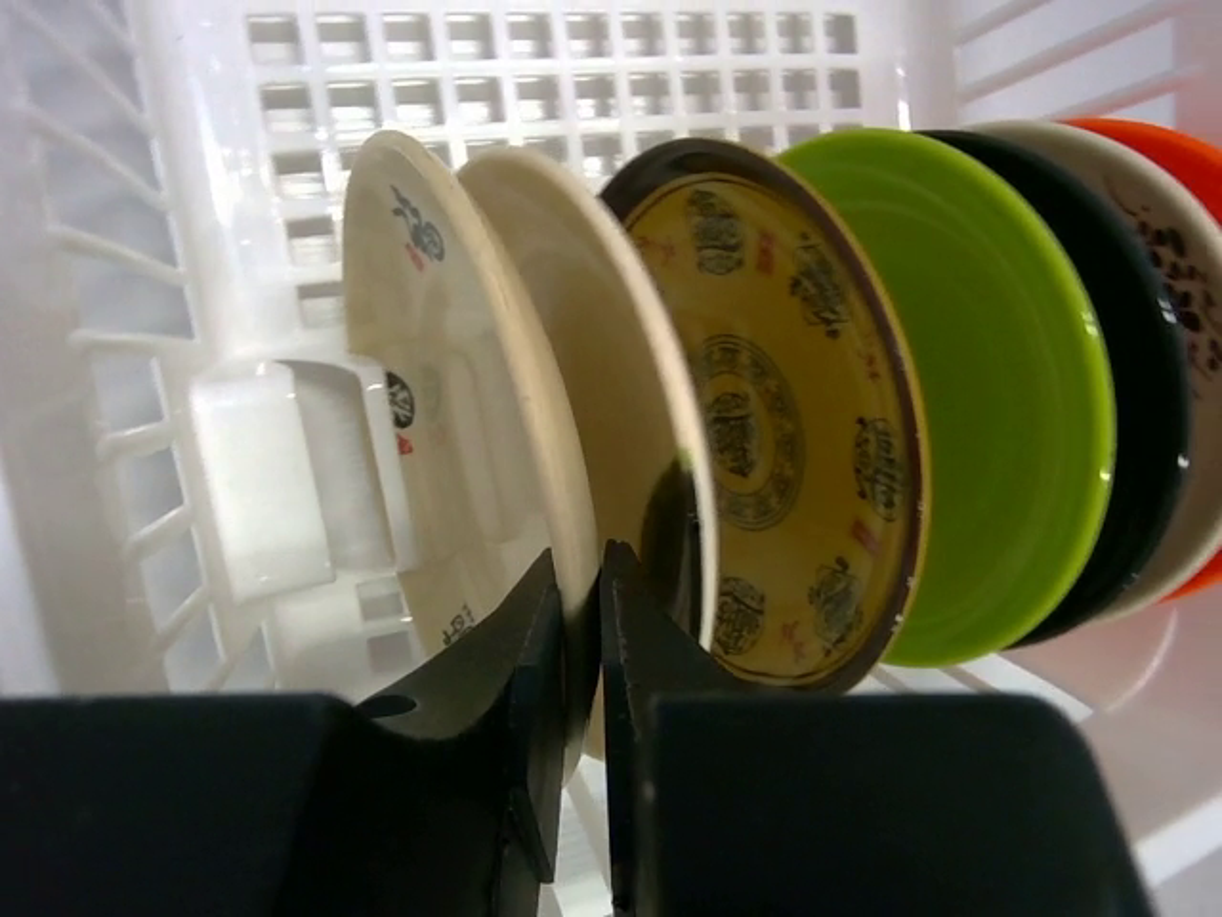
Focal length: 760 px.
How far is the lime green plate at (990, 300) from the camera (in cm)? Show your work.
Physical span: about 12.6 cm
Edges: (918, 135), (1023, 633)
Span in the image = sqrt((1023 - 918)^2 + (633 - 135)^2) = 509 px
Distance from the camera = focal length * physical span / span in the image = 760 * 12.6 / 509 = 18.8 cm
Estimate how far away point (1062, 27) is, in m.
0.243
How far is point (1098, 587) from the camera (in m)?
0.186
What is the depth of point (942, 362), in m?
0.197
